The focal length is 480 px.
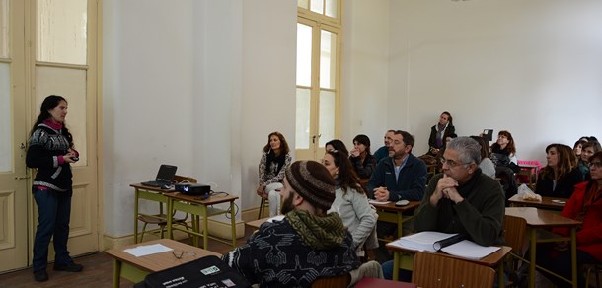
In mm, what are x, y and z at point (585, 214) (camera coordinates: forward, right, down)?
(3656, 2191, 543)

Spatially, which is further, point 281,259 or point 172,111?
point 172,111

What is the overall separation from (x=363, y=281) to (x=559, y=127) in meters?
7.63

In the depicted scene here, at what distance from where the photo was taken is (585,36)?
8031 millimetres

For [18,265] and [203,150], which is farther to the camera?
[203,150]

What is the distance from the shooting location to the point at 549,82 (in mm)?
8281

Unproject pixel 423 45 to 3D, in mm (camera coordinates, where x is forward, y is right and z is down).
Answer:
(9445, 2443, -1952)

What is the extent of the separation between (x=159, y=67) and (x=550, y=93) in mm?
6636

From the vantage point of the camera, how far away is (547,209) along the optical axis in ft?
14.1

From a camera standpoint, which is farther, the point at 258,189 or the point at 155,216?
the point at 258,189

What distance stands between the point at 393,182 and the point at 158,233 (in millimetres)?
2577

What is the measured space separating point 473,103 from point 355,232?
6.58 meters

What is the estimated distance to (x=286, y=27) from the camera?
259 inches

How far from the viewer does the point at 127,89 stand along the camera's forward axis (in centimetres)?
493

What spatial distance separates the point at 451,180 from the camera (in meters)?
2.53

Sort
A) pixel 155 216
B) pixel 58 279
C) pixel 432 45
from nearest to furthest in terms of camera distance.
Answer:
pixel 58 279 → pixel 155 216 → pixel 432 45

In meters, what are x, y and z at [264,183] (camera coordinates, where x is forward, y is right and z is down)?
(5.95, -0.45, 0.50)

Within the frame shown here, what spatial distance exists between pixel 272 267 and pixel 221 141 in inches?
158

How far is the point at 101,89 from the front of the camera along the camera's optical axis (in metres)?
4.90

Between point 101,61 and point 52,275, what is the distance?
2.14 meters

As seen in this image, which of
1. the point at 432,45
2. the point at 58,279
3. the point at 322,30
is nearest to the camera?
the point at 58,279

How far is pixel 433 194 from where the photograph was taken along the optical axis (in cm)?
261

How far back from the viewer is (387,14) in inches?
380
